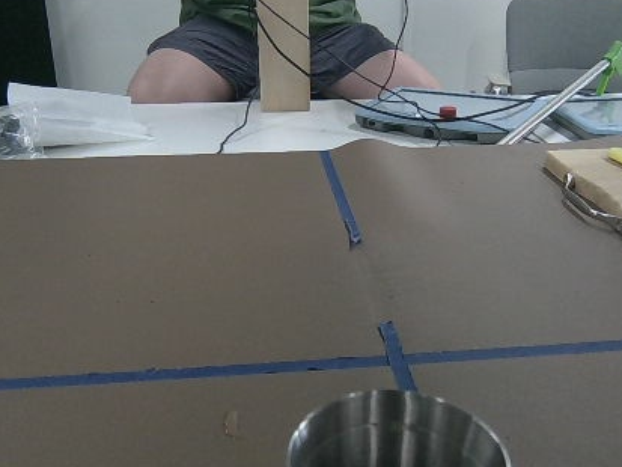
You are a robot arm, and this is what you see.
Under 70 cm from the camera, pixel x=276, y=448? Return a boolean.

true

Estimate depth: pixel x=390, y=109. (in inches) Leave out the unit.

48.2

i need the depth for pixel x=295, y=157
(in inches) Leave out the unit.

28.7

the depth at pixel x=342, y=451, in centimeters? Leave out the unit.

17.0

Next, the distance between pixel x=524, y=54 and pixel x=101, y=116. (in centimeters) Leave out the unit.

165.5

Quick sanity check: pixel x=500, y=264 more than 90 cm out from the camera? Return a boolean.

false

